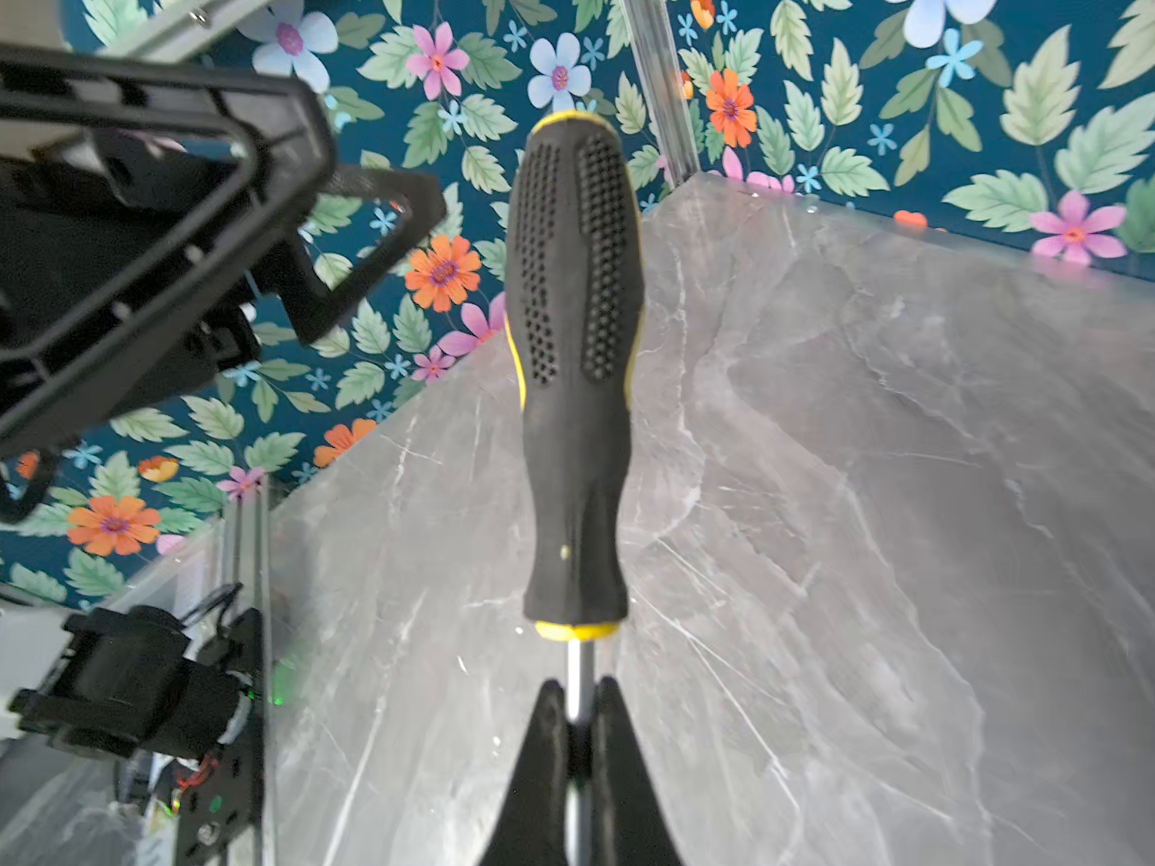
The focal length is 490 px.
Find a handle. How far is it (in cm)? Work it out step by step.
Position in the image: (574, 214)
Endpoints: (574, 112), (574, 639)
Apparent size = 639 − 112 = 527 px
Real size ≈ 8.3 cm
Distance = focal length × real size ÷ apparent size = 490 × 8.3 ÷ 527 = 7.7 cm
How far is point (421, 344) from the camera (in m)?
0.700
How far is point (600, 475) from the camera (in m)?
0.083
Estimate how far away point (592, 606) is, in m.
0.080
